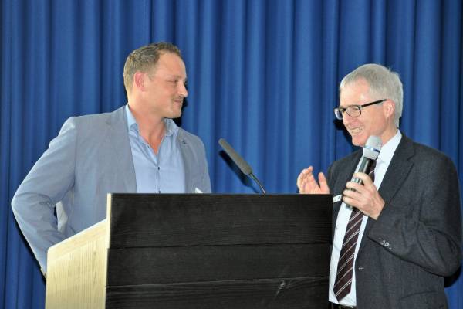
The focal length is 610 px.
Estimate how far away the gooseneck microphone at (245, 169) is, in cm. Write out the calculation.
Edges: (220, 138), (266, 193)
True size across the line of sight: about 26.8 cm
Size in pixels = sqrt((266 - 220)^2 + (193 - 138)^2) = 72 px
Depth = focal length * true size / size in pixels = 610 * 26.8 / 72 = 227.1 cm
